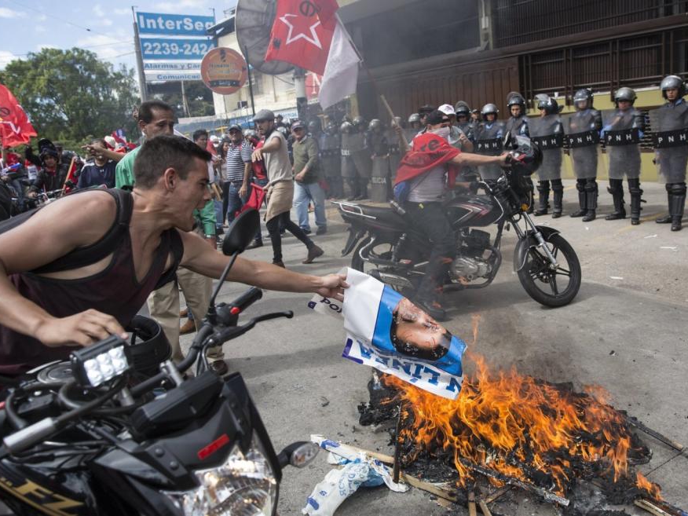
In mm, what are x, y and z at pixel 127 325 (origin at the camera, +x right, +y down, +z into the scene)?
(-913, 285, 2589)

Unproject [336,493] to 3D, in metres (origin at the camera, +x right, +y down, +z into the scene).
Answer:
(-0.04, 1.11, 2.88)

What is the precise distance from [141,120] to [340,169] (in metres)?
10.0

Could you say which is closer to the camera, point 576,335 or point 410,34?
point 576,335

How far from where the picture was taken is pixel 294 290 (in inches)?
107

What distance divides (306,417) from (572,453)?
1.63 metres

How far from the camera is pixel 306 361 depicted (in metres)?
4.83

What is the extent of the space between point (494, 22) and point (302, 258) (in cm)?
872

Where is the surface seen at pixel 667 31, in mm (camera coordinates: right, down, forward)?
(5636, -3958, 10525)

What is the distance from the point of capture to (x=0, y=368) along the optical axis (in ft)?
6.87

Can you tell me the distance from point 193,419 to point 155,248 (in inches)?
44.7

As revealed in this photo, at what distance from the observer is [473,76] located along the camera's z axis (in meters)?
14.6

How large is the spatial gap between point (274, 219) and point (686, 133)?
17.3 feet

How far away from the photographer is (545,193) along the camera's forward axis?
9786mm

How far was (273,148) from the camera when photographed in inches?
312

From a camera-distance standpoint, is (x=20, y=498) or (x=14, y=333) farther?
(x=14, y=333)

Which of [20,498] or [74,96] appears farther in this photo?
[74,96]

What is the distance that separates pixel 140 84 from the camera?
66.2 feet

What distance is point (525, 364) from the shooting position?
421 cm

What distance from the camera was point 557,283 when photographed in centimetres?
575

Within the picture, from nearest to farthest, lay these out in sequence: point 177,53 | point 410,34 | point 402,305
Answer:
1. point 402,305
2. point 410,34
3. point 177,53

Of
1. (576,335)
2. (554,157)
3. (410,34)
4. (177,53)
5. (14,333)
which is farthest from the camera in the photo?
(177,53)

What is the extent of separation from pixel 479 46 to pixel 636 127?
24.0ft
